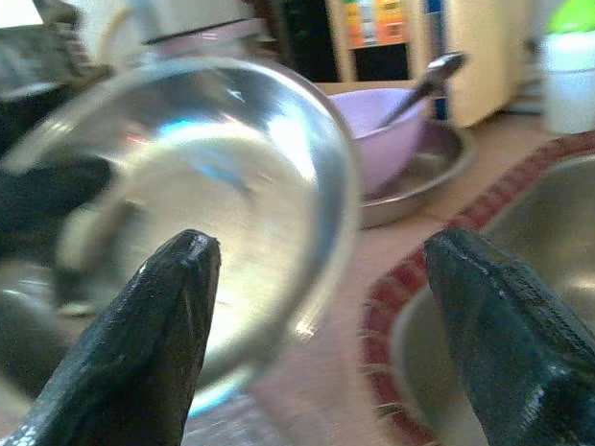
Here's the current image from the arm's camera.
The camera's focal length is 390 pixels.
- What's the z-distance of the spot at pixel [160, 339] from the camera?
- 0.061 metres
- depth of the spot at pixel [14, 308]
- 0.161 metres
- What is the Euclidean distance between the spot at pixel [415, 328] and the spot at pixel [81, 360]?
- 0.195 metres
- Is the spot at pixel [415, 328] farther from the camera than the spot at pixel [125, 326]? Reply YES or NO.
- YES
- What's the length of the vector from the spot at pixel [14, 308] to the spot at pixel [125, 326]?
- 0.136 metres
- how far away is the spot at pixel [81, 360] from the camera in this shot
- 0.057 metres
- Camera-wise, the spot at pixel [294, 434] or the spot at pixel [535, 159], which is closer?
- the spot at pixel [294, 434]
